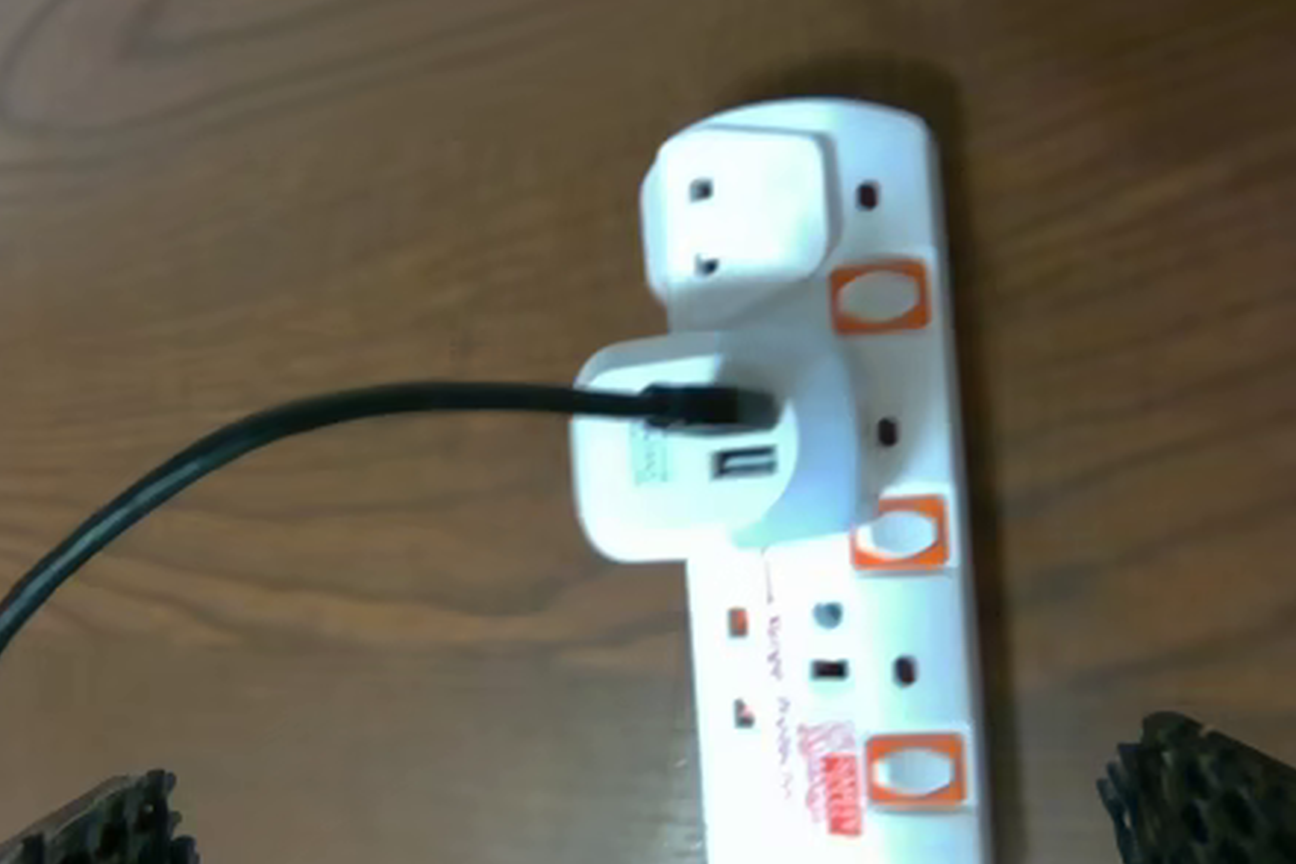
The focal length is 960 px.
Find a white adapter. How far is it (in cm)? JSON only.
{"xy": [806, 512], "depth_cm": 19.3}
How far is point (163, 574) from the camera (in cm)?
37.9
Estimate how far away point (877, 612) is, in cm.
21.5
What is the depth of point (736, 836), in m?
0.23
